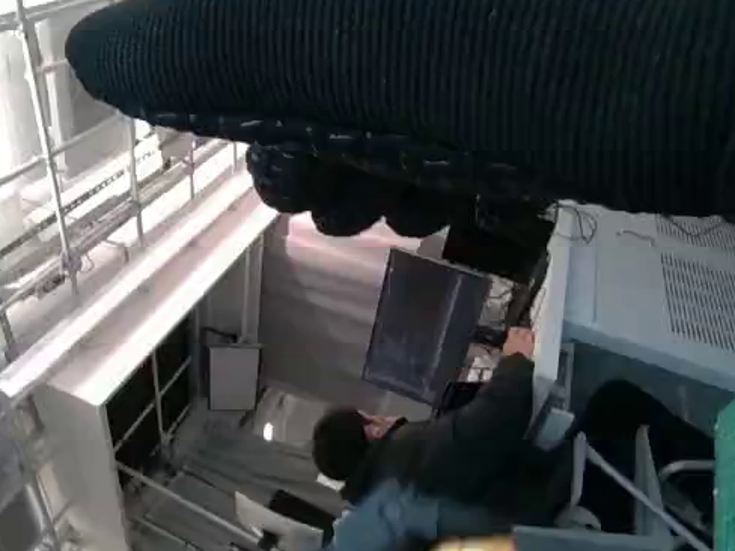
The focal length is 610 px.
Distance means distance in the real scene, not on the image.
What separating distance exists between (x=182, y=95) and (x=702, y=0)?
58 mm

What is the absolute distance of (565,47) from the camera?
6.2 centimetres

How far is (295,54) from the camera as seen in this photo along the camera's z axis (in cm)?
7.0

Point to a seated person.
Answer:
(452, 453)

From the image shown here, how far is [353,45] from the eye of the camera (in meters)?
0.07

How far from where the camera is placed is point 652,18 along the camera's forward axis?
59 mm

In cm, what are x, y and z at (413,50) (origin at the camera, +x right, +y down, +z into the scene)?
(0.5, -2.4, 6.6)

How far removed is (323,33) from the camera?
69 millimetres

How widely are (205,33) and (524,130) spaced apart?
4.0cm

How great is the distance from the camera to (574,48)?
0.203ft

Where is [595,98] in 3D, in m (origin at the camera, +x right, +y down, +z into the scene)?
(0.023, -0.018, 0.063)

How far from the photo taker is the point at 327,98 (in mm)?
71

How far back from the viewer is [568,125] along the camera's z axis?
6.4 centimetres
